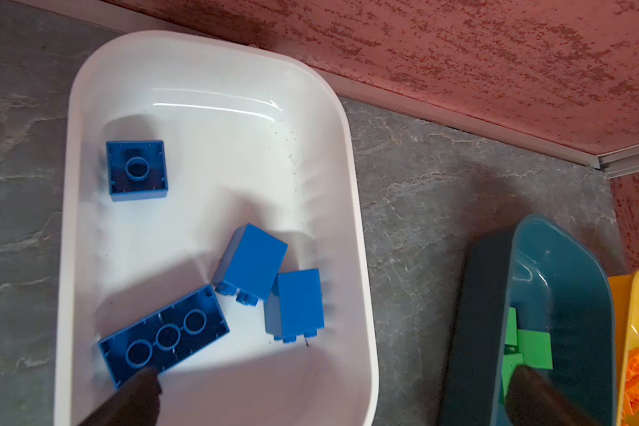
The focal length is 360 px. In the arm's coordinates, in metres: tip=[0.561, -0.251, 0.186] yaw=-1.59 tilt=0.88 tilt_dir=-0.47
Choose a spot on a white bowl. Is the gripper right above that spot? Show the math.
White bowl: pixel (269, 407)
Going straight down, the gripper lands at: (215, 342)
Offset right in the image ≈ 0.044 m
Offset up in the image ≈ -0.042 m
Image right, in the arm's axes = (cos(yaw), sin(yaw)) = (cos(-1.59), sin(-1.59)) = (-0.019, -1.000)
Image up, in the arm's axes = (-sin(yaw), cos(yaw)) = (1.000, -0.019)
Move = offset right × image right + offset up × image up = 0.044 × (-0.019, -1.000) + (-0.042) × (1.000, -0.019) = (-0.043, -0.043) m
Target = tip + move = (0.561, -0.251) + (-0.043, -0.043) = (0.518, -0.294) m
Distance to move = √((-0.043)² + (-0.043)²) = 0.061 m
Lined up (within 0.02 m)? 0.061 ≥ 0.02, so no
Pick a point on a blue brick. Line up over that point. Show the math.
Blue brick: pixel (160, 340)
Going straight down, the gripper lands at: (215, 342)
Offset right in the image ≈ -0.031 m
Offset up in the image ≈ 0.002 m
Image right, in the arm's axes = (cos(yaw), sin(yaw)) = (cos(-1.59), sin(-1.59)) = (-0.019, -1.000)
Image up, in the arm's axes = (-sin(yaw), cos(yaw)) = (1.000, -0.019)
Move = offset right × image right + offset up × image up = -0.031 × (-0.019, -1.000) + 0.002 × (1.000, -0.019) = (0.003, 0.031) m
Target = tip + move = (0.561, -0.251) + (0.003, 0.031) = (0.564, -0.220) m
Distance to move = √(0.003² + 0.031²) = 0.031 m
Lined up before the move (within 0.02 m)? 0.031 ≥ 0.02, so no
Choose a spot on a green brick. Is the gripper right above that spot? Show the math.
Green brick: pixel (534, 342)
Going straight down, the gripper lands at: (215, 342)
Offset right in the image ≈ 0.310 m
Offset up in the image ≈ -0.015 m
Image right, in the arm's axes = (cos(yaw), sin(yaw)) = (cos(-1.59), sin(-1.59)) = (-0.019, -1.000)
Image up, in the arm's axes = (-sin(yaw), cos(yaw)) = (1.000, -0.019)
Move = offset right × image right + offset up × image up = 0.310 × (-0.019, -1.000) + (-0.015) × (1.000, -0.019) = (-0.021, -0.310) m
Target = tip + move = (0.561, -0.251) + (-0.021, -0.310) = (0.540, -0.561) m
Distance to move = √((-0.021)² + (-0.310)²) = 0.311 m
Lined up (within 0.02 m)? 0.311 ≥ 0.02, so no
